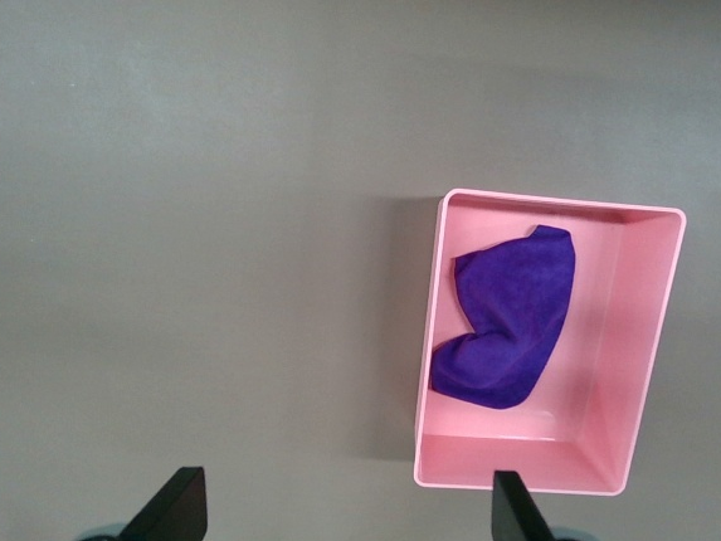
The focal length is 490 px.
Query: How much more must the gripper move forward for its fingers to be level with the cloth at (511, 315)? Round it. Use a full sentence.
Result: The cloth at (511, 315) lies ahead of the gripper tips, along the gripper axis, by 15 inches.
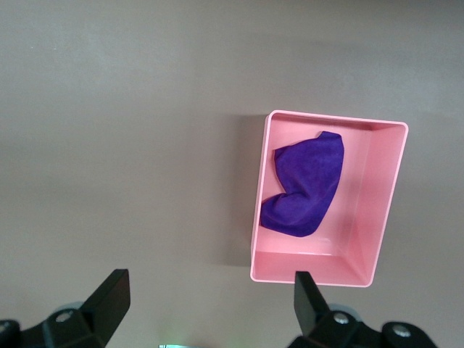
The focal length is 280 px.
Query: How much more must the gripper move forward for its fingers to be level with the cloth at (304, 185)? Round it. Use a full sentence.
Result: The cloth at (304, 185) lies ahead of the gripper tips, along the gripper axis, by 15 inches.
